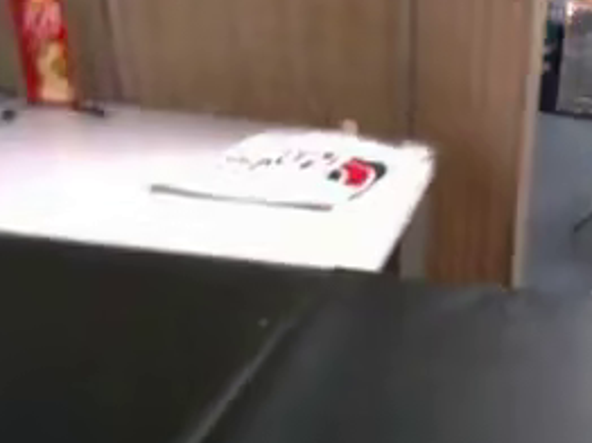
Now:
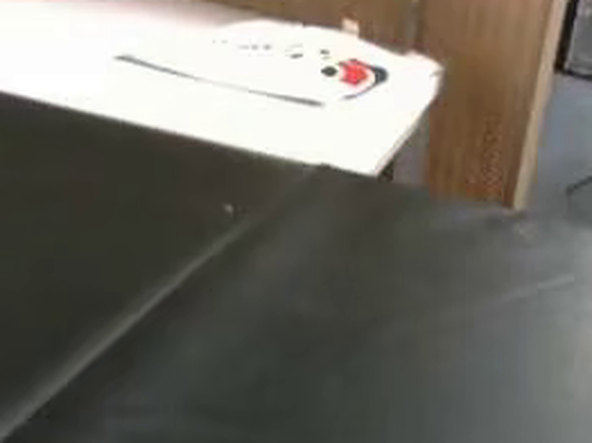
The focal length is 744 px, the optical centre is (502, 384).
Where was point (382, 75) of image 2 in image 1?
[381, 170]
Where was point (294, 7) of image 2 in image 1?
[299, 110]
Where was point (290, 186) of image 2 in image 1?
[310, 293]
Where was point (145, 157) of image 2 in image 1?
[188, 282]
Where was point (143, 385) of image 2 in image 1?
out of view
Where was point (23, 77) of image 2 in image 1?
[75, 220]
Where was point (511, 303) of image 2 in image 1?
[508, 376]
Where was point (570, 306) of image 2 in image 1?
[559, 371]
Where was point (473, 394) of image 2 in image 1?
out of view
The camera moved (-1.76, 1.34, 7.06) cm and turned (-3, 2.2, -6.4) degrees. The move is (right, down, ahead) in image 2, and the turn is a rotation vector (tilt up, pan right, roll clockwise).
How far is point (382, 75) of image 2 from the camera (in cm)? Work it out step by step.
In image 1: (381, 170)
Lens distortion: small
With the camera's turn undone = (381, 170) rotated by (3, -2.2, 6.4) degrees = (377, 112)
Parallax in y = 112 − 75 = 37 px
Pixels from centre = 112 − 384 = -272 px
Depth = (focal length × move down − pixels from centre × move ahead) / parallax = (744 × 1.34 − (-272) × 7.06) / 37 = (996.96 − (-1920.32)) / 37 = 2917.28 / 37 = 78.8 cm
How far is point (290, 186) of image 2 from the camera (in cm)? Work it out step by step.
In image 1: (310, 293)
Lens distortion: small
With the camera's turn undone = (310, 293) rotated by (3, -2.2, 6.4) degrees = (291, 229)
Parallax in y = 229 − 186 = 43 px
Pixels from centre = 229 − 384 = -155 px
Depth = (focal length × move down − pixels from centre × move ahead) / parallax = (744 × 1.34 − (-155) × 7.06) / 43 = (996.96 − (-1094.3)) / 43 = 2091.26 / 43 = 48.6 cm
